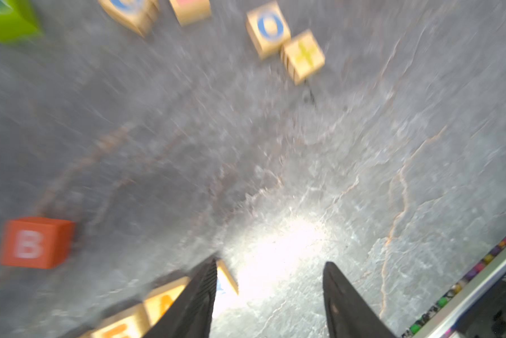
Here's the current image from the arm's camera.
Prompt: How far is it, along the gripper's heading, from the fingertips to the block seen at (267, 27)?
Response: 135 millimetres

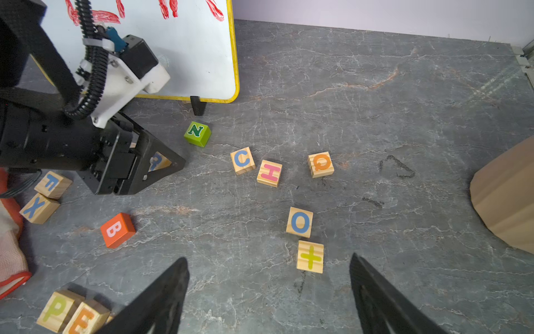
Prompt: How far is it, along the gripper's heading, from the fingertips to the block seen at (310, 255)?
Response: 90 millimetres

